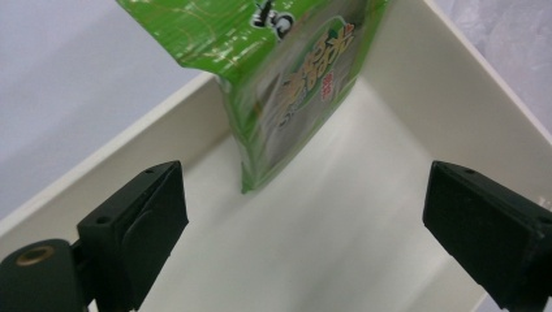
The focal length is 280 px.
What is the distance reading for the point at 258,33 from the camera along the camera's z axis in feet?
0.236

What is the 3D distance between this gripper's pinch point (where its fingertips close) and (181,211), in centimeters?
4.8

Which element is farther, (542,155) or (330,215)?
(330,215)

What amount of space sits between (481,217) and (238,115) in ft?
0.236

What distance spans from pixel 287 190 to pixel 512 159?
13.8 centimetres

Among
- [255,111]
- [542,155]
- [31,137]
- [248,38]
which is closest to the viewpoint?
[248,38]

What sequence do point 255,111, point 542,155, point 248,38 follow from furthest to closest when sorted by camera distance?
point 542,155, point 255,111, point 248,38

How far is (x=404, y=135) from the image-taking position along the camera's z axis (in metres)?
0.217

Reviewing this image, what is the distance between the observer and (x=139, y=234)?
0.220ft

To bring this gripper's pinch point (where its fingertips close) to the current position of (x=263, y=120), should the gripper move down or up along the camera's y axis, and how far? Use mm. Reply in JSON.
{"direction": "up", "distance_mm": 20}

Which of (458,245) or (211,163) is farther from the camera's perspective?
(211,163)

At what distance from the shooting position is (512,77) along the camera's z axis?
0.811 ft

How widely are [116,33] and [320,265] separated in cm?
21.8

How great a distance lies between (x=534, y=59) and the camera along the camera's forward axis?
0.831 ft

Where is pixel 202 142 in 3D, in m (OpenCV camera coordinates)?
(-0.046, -0.008, 0.181)

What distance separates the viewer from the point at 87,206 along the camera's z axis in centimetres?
12.9

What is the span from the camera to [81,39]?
193 millimetres

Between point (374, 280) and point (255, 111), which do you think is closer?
point (255, 111)

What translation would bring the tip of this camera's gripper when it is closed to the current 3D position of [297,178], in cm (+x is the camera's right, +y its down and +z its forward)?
(0.5, 1.0, 8.9)

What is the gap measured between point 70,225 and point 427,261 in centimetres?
22.6

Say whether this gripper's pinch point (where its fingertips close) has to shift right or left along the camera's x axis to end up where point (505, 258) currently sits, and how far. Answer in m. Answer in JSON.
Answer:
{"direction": "right", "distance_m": 0.044}

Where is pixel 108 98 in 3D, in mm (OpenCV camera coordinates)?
(-113, -39, 191)

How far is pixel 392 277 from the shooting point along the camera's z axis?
0.660 feet

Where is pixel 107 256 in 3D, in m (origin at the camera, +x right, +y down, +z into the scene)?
(-0.036, 0.022, 0.060)

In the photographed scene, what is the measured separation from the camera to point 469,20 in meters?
0.248

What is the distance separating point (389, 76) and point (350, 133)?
48 mm
